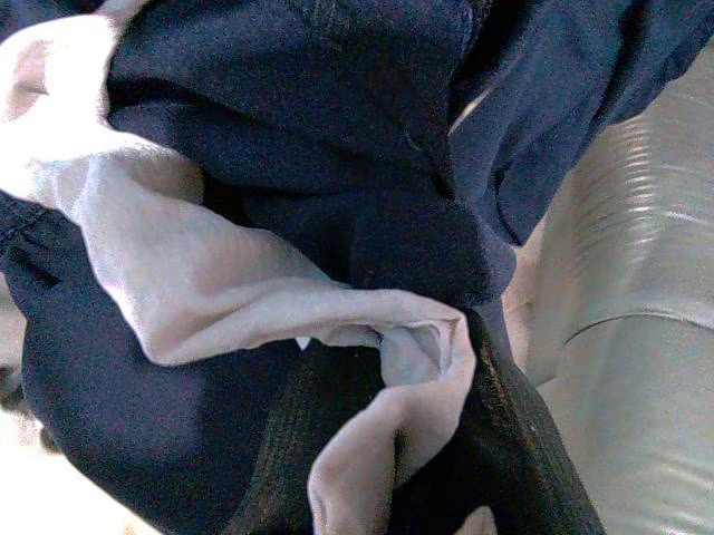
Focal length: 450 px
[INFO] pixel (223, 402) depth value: 9.0cm.
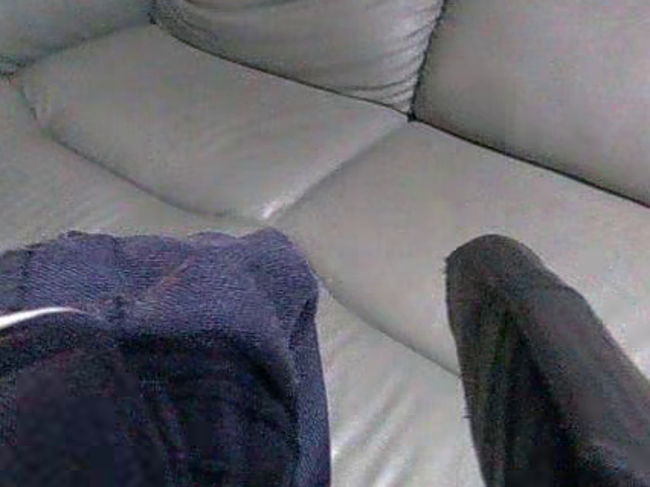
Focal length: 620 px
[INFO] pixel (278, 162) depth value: 69.5cm.
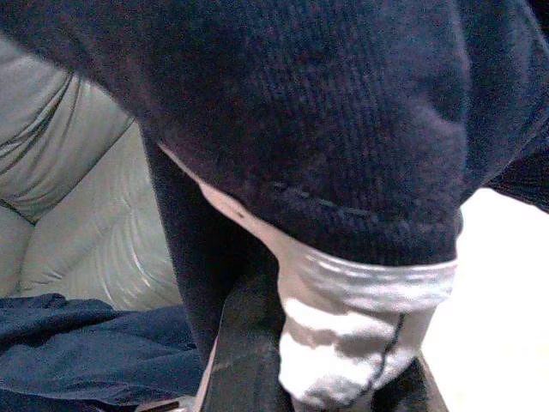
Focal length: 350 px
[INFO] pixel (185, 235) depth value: 7.9cm.
